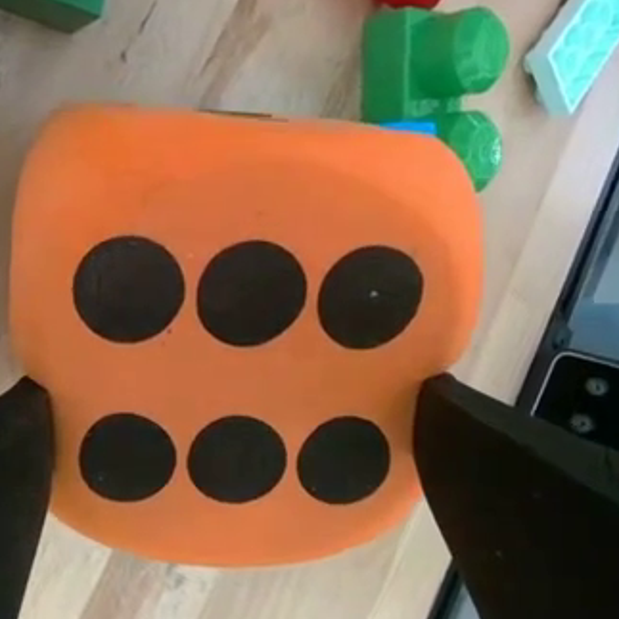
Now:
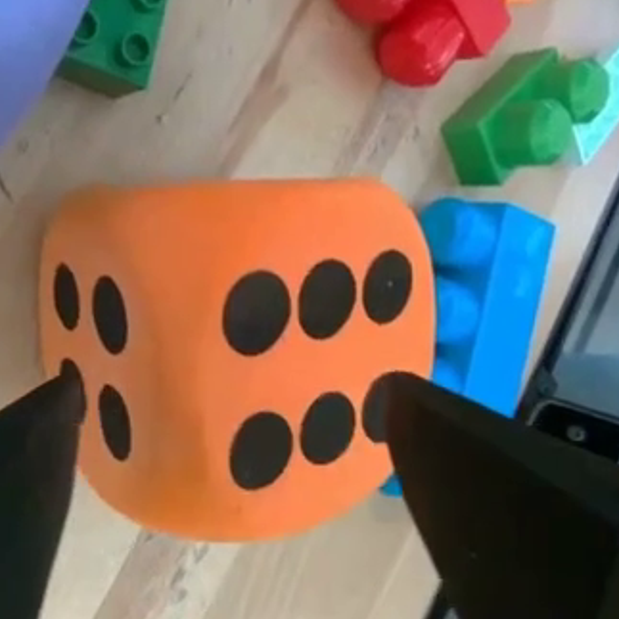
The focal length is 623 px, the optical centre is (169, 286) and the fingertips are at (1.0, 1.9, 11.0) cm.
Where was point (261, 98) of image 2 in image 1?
[240, 30]
